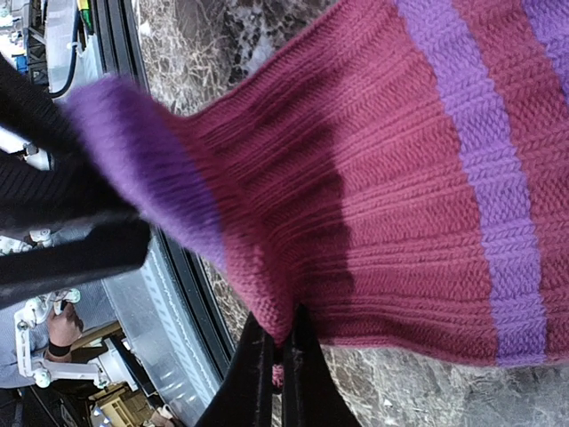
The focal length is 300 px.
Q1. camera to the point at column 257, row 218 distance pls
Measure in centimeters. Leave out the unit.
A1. 7.7

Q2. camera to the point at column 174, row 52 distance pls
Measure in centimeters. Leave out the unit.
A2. 11.8

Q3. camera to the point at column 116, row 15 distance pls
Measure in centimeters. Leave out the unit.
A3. 15.7

